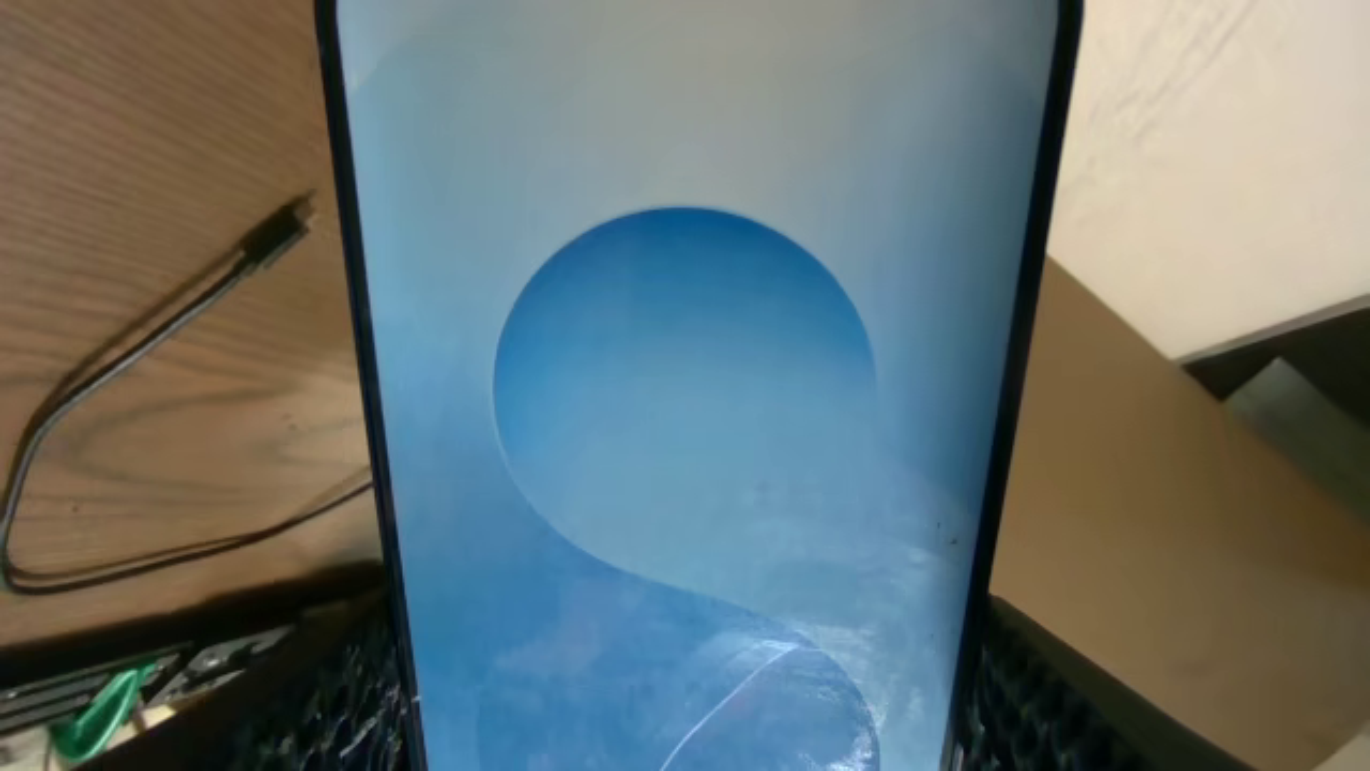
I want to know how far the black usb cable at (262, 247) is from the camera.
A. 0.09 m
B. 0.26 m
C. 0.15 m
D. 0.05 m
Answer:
B
